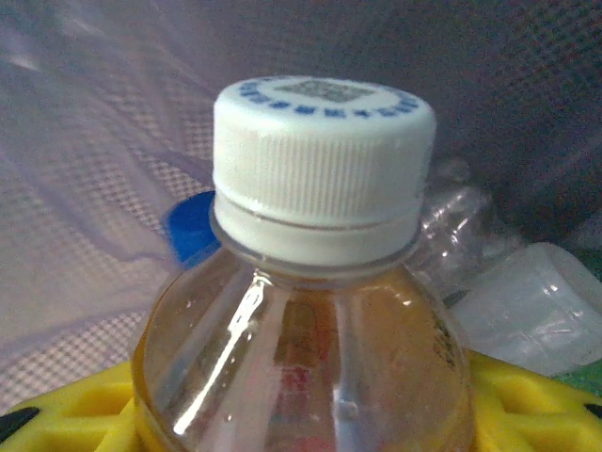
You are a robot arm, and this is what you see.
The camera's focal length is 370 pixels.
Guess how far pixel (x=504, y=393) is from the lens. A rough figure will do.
Approx. 3 inches
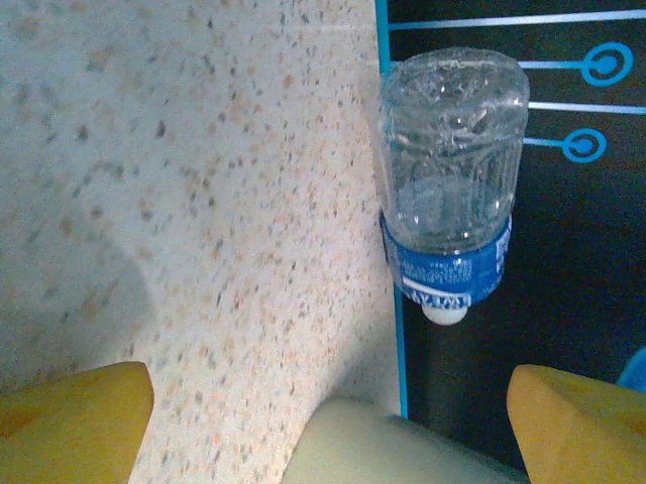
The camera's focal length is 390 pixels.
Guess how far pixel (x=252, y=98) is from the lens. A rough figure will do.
Approx. 5 inches
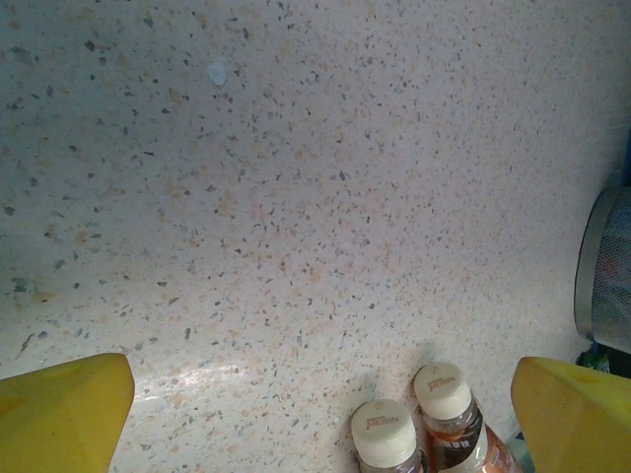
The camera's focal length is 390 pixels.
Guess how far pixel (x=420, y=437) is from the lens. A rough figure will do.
Approx. 10 inches
